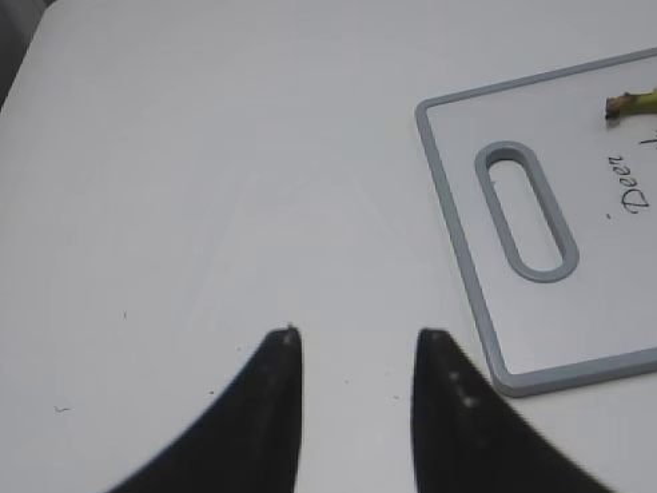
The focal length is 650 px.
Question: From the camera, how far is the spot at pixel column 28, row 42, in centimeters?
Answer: 72.9 cm

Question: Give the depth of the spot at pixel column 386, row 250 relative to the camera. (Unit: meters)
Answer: 0.416 m

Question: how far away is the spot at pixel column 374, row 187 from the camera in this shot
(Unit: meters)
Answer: 0.448 m

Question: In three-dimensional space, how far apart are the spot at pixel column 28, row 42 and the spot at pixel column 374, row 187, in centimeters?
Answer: 49.7 cm

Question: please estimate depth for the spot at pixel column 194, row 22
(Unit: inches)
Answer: 24.2 in

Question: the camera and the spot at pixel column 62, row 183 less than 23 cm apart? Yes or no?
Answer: no

